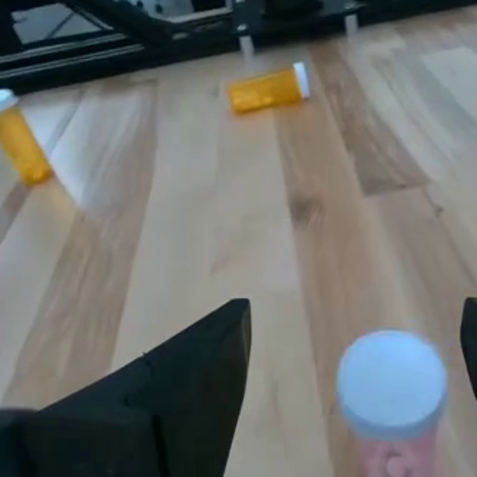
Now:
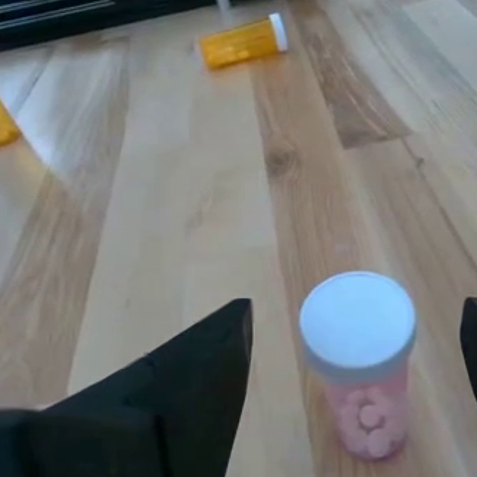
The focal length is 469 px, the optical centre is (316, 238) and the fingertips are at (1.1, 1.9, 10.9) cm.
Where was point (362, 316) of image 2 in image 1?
[394, 376]
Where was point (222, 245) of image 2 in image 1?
[248, 289]
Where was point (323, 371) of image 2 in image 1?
[357, 428]
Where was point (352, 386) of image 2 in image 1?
[381, 441]
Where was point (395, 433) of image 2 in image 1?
out of view
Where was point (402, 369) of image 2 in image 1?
[432, 432]
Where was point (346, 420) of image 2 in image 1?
[374, 472]
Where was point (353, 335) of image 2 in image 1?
[386, 396]
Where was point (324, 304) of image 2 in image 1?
[360, 365]
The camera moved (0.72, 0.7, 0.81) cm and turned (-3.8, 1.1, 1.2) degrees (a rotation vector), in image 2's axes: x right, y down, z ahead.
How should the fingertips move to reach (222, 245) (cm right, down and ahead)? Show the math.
Same point in image 1: (248, 289)
Lens distortion: small
Corrected for the turn = (248, 289) rotated by (3.8, -1.1, -1.2) degrees = (240, 259)
Disparity in x = 240 - 222 = 18 px
Pixels from centre = 240 - 316 = -76 px
Depth = (focal length * move right - pixels from centre * move ahead) / disparity = (469 * 0.72 - (-76) * 0.81) / 18 = (337.68 - (-61.56)) / 18 = 399.24 / 18 = 22.2 cm
Right of the camera = (x - centre x) * depth / focal length = (222 - 316) * 22.2 / 469 = -4.4 cm
Down from the camera = (y - centre y) * depth / focal length = (245 - 238) * 22.2 / 469 = 0.3 cm
From the fingertips = (right, down, depth) - fingertips = (-4.4, 0.3, 22.2) - (1.1, 1.9, 10.9) = (-5.5, -1.6, 11.3) cm
Would closing now pinch that exact spot? no
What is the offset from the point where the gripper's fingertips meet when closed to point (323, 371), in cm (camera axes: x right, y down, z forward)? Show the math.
Same point in image 1: (357, 428)
Lens distortion: small
Corrected for the turn = (357, 428) rotated by (3.8, -1.1, -1.2) degrees = (351, 392)
Disparity in x = 351 - 323 = 28 px
Pixels from centre = 351 - 316 = 35 px
Depth = (focal length * move right - pixels from centre * move ahead) / disparity = (469 * 0.72 - 35 * 0.81) / 28 = (337.68 - 28.35) / 28 = 309.33 / 28 = 11.0 cm
Right of the camera = (x - centre x) * depth / focal length = (323 - 316) * 11.0 / 469 = 0.2 cm
Down from the camera = (y - centre y) * depth / focal length = (371 - 238) * 11.0 / 469 = 3.1 cm
From the fingertips = (right, down, depth) - fingertips = (0.2, 3.1, 11.0) - (1.1, 1.9, 10.9) = (-0.9, 1.2, 0.1) cm
Would closing now pinch that exact spot? maybe
